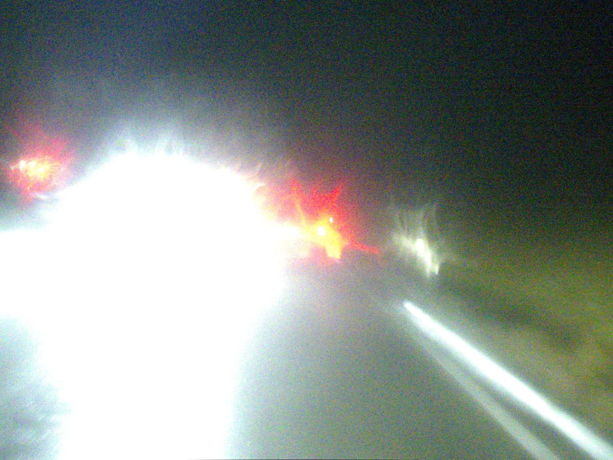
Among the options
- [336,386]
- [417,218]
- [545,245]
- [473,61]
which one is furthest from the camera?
[473,61]

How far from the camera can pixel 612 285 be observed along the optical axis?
1592 cm

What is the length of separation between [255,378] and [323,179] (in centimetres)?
1515

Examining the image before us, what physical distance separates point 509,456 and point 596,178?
14995 millimetres

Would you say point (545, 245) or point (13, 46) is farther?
point (13, 46)

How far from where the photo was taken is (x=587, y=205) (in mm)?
22544

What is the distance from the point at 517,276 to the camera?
819 inches

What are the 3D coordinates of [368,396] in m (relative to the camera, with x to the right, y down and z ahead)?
(0.49, 1.32, 10.46)

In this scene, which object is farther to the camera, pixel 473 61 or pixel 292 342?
pixel 473 61

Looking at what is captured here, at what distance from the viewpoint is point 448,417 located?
380 inches

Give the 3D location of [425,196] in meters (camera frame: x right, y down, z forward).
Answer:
(2.13, -0.59, 23.52)

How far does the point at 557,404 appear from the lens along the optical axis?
9.41 m

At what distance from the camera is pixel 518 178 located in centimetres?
3633

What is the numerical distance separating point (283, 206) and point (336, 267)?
1632mm

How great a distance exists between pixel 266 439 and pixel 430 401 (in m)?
2.13

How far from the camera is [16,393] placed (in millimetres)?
10549

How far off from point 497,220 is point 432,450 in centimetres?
2303

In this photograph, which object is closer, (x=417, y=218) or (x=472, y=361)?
(x=472, y=361)

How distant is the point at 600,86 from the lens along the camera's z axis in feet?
117

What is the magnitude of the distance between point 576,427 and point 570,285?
8.67 meters

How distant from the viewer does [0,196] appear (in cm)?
4435

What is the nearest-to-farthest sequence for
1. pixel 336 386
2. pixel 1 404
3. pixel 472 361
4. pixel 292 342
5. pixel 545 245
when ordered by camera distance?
pixel 1 404
pixel 336 386
pixel 472 361
pixel 292 342
pixel 545 245

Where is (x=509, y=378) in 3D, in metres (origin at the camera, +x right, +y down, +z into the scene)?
(1.69, 1.23, 10.93)
